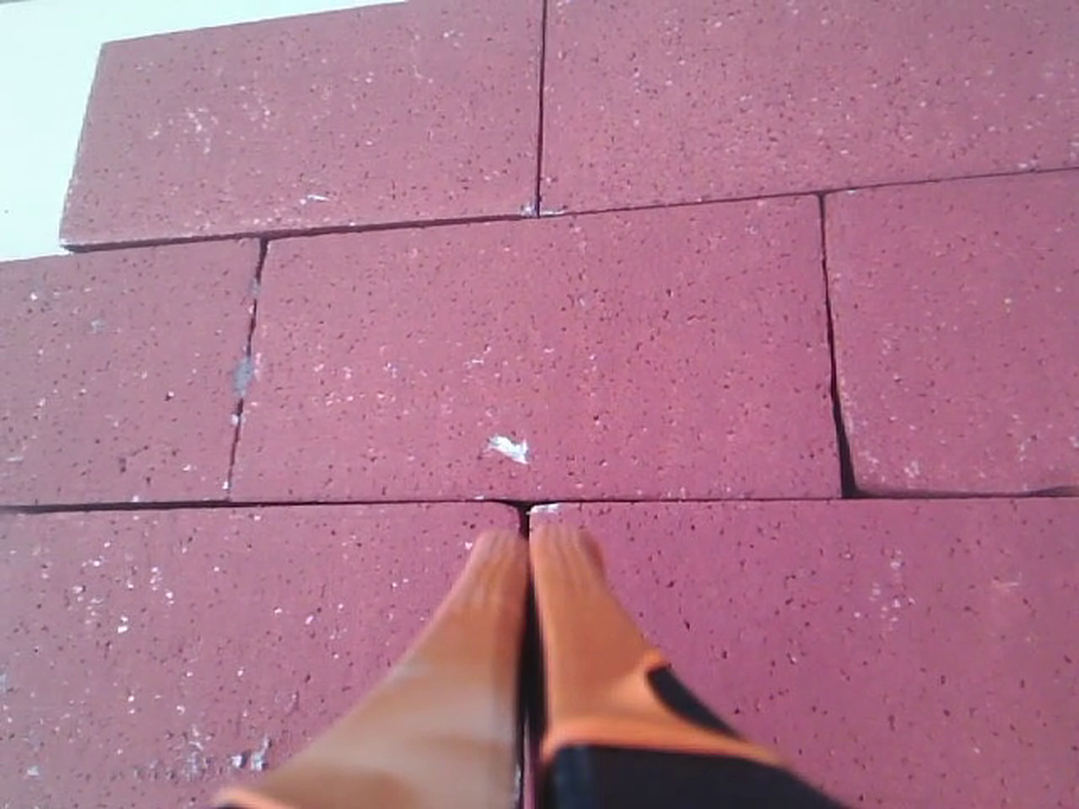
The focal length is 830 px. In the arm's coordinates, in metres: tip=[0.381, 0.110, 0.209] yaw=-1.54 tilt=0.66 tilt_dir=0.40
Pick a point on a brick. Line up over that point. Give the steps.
Brick: at (646, 344)
Spot straight below the gripper: (665, 588)
Offset right in the image ≈ -0.005 m
Offset up in the image ≈ 0.090 m
Image right, in the arm's axes = (cos(yaw), sin(yaw)) = (cos(-1.54), sin(-1.54)) = (0.031, -1.000)
Image up, in the arm's axes = (-sin(yaw), cos(yaw)) = (1.000, 0.031)
Move = offset right × image right + offset up × image up = -0.005 × (0.031, -1.000) + 0.090 × (1.000, 0.031) = (0.090, 0.008) m
Goal = tip + move = (0.381, 0.110) + (0.090, 0.008) = (0.471, 0.118) m
Length of the move = √(0.090² + 0.008²) = 0.090 m
Lined up to begin with (within 0.02 m)? 0.090 ≥ 0.02, so no
